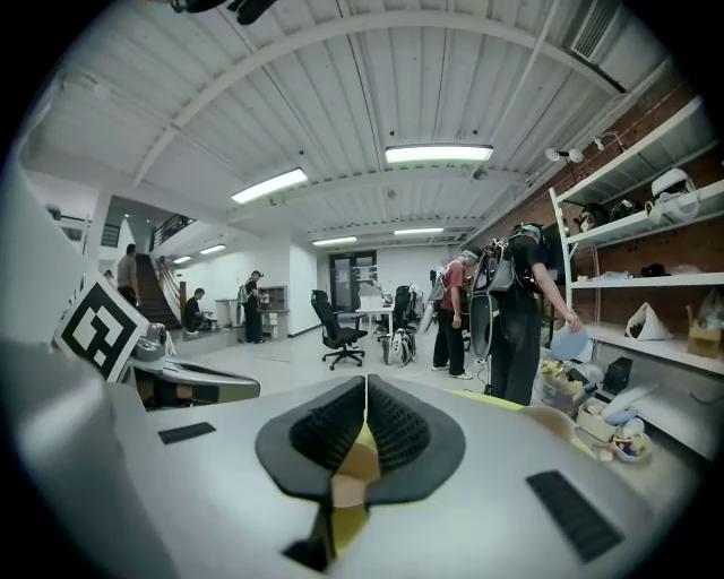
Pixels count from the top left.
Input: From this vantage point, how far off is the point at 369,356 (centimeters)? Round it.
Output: 278 cm
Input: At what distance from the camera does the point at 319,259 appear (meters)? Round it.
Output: 5.41 m
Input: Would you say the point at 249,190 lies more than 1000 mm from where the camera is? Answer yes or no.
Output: Yes
